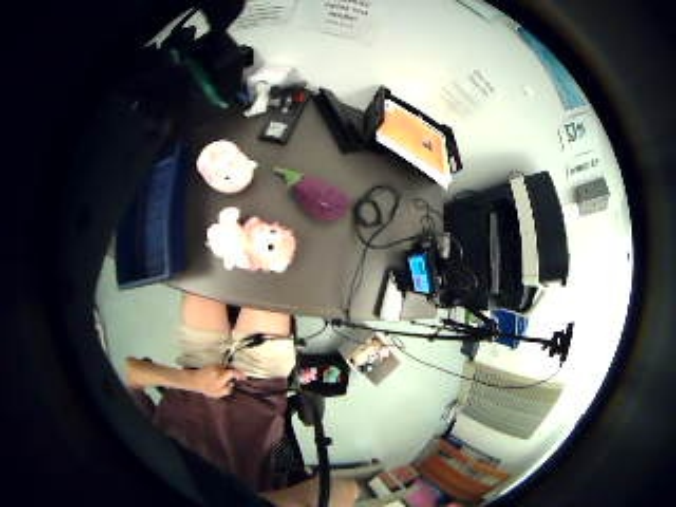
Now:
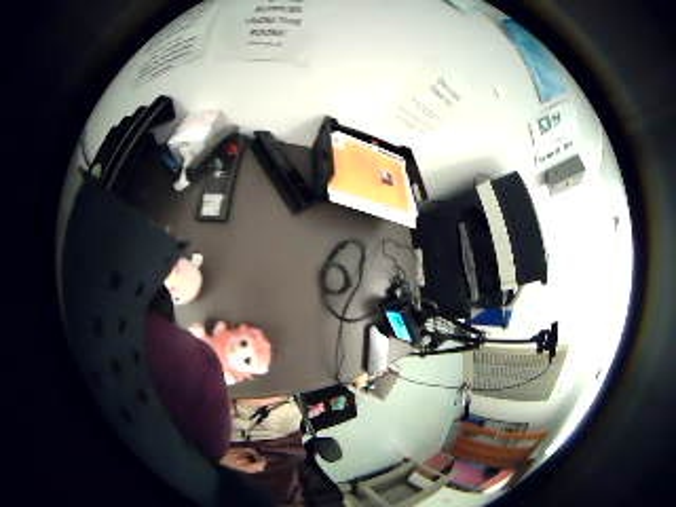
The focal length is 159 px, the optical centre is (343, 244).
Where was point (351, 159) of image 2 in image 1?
[398, 121]
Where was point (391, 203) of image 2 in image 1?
[429, 163]
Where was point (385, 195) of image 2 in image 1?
[424, 155]
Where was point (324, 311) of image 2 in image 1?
[352, 235]
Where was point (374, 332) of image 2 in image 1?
[392, 281]
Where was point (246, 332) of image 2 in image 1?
[277, 227]
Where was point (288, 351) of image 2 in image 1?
[309, 265]
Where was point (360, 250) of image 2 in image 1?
[394, 199]
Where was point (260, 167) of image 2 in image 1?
[320, 114]
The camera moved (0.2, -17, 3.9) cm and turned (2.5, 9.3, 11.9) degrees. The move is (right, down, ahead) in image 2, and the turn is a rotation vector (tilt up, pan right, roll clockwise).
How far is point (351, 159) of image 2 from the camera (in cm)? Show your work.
Match in image 1: (398, 121)
Lens distortion: too large to triangulate
Depth ≈ 43.4 cm
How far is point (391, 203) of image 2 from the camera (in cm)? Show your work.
Match in image 1: (429, 163)
Lens distortion: too large to triangulate
Depth ≈ 45.5 cm
